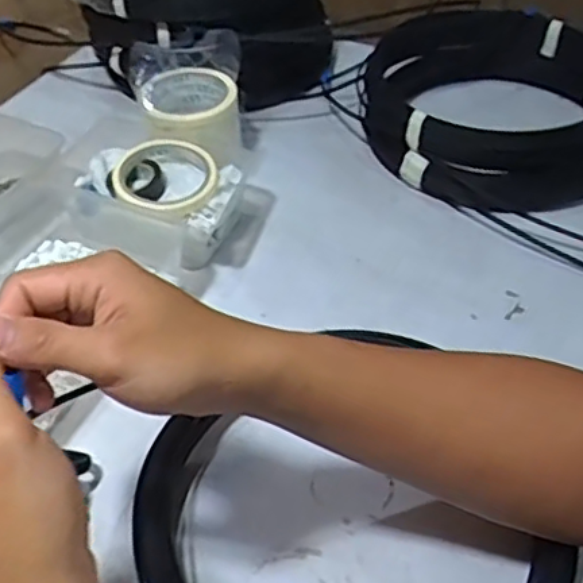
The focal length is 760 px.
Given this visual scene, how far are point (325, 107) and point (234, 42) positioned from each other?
0.484 feet

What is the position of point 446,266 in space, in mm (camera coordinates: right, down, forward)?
(140, -23, 686)

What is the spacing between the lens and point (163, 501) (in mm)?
486

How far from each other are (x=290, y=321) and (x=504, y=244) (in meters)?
0.210

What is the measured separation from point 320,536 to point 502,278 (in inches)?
11.36

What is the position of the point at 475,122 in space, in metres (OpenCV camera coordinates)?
(0.238, -0.219, 0.973)

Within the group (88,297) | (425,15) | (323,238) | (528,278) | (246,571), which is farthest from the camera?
(425,15)

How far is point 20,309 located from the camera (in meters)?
0.364

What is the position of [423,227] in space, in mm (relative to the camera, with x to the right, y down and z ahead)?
(129, -63, 738)

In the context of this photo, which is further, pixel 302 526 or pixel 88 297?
pixel 302 526

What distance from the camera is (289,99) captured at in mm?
878

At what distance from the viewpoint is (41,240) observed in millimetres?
735

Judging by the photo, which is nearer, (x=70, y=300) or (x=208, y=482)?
(x=70, y=300)

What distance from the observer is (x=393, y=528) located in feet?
1.697

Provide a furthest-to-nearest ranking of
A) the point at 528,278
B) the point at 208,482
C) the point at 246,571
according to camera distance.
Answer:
the point at 528,278, the point at 208,482, the point at 246,571

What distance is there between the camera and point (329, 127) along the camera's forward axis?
866 millimetres

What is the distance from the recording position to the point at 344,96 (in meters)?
0.865

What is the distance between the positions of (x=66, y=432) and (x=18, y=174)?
0.350 meters

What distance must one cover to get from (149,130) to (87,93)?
0.227 metres

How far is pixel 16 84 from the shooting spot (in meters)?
1.118

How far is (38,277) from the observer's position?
14.43 inches

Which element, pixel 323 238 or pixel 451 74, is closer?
pixel 323 238

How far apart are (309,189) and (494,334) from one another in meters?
0.249
